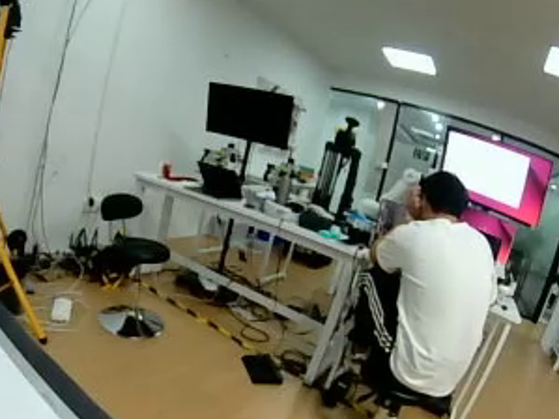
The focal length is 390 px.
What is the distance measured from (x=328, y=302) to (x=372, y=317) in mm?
1898

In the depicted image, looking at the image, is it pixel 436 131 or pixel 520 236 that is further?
pixel 436 131

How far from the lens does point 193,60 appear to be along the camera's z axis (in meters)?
3.48

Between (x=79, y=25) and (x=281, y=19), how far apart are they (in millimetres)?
2555

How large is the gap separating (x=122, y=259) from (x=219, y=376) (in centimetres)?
78.1

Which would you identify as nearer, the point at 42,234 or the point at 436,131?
the point at 42,234

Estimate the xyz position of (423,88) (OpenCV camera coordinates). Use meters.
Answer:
(2.178, -1.814, 5.415)

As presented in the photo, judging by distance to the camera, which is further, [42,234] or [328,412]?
[42,234]

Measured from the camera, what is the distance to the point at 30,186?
2346mm

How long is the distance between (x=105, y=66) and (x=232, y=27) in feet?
5.41

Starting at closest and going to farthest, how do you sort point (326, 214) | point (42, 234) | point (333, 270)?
point (326, 214)
point (42, 234)
point (333, 270)

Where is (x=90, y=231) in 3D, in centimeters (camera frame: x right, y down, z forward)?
(-150.0, 14.4, 289.4)

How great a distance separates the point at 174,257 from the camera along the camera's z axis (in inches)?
110.91

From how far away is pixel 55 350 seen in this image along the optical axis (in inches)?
61.38

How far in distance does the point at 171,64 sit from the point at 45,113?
1278 millimetres

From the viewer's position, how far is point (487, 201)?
1868 millimetres

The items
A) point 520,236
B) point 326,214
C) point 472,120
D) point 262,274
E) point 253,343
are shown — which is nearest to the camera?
point 326,214

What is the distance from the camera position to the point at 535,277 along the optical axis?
467.6cm

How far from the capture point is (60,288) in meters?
2.15

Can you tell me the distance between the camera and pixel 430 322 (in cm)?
122.3

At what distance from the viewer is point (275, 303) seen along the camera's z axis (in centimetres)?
235.4

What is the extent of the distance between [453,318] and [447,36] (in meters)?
3.29

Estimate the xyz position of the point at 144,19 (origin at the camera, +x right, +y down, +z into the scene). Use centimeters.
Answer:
(-101.4, -161.7, 287.5)
